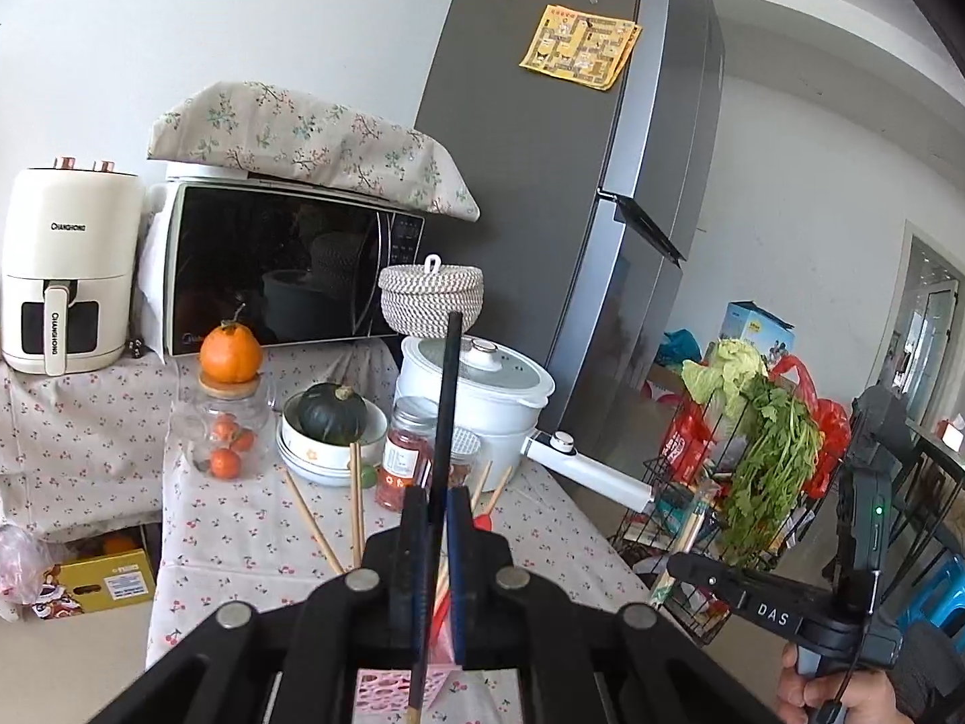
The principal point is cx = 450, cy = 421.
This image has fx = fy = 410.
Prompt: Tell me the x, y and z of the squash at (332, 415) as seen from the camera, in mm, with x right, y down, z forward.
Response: (-137, 29, 539)

